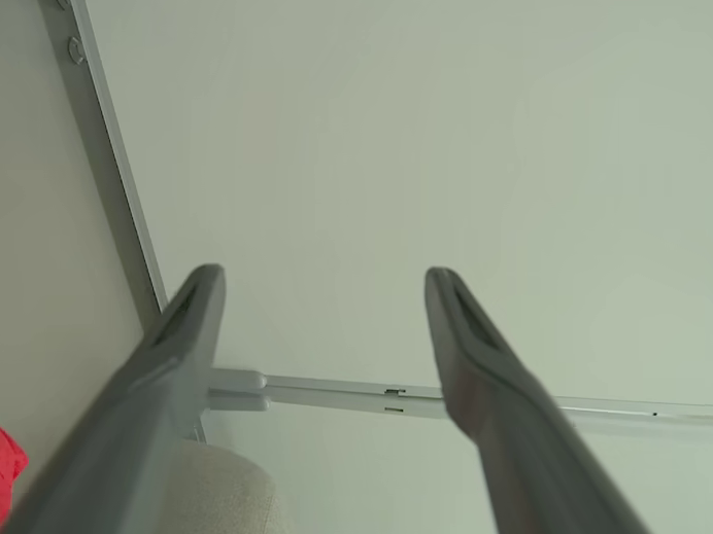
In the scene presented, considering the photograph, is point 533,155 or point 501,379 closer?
point 501,379

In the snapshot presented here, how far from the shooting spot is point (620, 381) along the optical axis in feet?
2.830

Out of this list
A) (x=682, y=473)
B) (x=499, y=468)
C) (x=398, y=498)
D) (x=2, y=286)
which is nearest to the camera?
(x=499, y=468)

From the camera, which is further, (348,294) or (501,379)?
(348,294)

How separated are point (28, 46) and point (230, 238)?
37.2cm

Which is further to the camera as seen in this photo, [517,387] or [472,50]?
[472,50]

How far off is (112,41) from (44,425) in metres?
0.535

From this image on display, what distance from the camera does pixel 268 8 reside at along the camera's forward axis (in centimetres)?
58.2

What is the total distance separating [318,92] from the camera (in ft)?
2.082

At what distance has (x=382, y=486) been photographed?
109.6cm

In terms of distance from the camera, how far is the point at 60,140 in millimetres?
673

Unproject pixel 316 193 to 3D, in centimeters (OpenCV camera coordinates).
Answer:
(-5.5, -10.5, 71.7)

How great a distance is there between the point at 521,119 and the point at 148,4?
1.571 feet

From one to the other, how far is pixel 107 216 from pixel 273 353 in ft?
1.220

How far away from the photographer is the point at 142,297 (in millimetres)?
921

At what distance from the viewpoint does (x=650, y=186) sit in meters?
0.657

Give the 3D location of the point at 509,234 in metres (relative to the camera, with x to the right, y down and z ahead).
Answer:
(0.213, -0.047, 0.724)

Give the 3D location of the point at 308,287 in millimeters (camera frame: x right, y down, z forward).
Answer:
(-76, 33, 817)

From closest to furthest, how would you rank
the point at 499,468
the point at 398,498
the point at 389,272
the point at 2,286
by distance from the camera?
the point at 499,468, the point at 2,286, the point at 389,272, the point at 398,498

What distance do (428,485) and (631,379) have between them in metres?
0.458

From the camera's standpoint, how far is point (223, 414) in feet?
3.331

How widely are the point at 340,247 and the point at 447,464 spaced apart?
0.541 m

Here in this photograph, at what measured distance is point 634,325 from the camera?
31.18 inches
